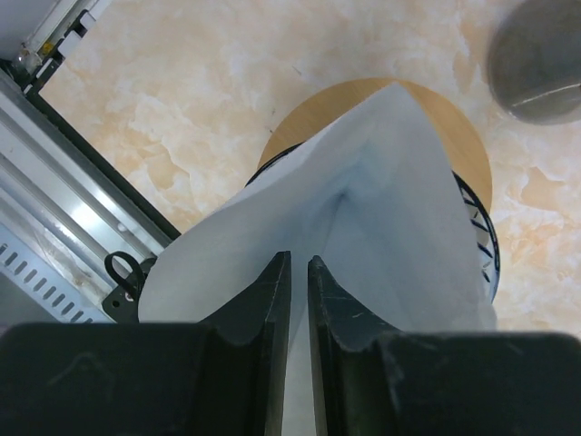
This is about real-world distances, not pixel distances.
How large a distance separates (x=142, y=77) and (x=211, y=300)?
0.21 metres

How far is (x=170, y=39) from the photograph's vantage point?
261 millimetres

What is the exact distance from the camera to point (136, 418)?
0.03 m

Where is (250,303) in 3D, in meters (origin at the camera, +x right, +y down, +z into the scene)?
(-0.012, 0.022, 0.092)

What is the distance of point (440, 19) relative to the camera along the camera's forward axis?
0.818ft

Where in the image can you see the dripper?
(482, 222)

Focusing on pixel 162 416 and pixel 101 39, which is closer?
pixel 162 416

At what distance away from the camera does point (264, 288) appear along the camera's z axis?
103 millimetres

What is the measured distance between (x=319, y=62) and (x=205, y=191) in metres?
0.13

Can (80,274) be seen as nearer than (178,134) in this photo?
No

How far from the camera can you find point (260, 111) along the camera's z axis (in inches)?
10.71

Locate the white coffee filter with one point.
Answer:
(363, 209)

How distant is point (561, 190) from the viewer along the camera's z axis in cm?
27.8

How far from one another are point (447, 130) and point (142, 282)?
10.52 inches

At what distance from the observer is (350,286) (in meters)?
0.17

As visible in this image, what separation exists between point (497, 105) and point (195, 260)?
250 millimetres

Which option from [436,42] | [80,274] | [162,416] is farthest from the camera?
[80,274]

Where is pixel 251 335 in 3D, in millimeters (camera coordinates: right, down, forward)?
(-8, 23, 68)

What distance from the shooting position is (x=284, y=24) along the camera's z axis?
10.03 inches
